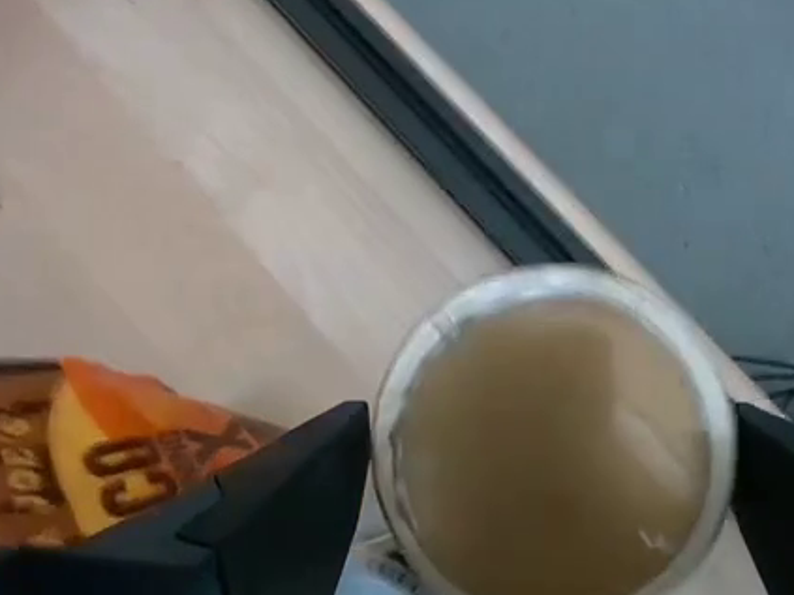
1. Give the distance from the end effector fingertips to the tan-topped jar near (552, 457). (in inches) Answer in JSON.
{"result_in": 0.5}
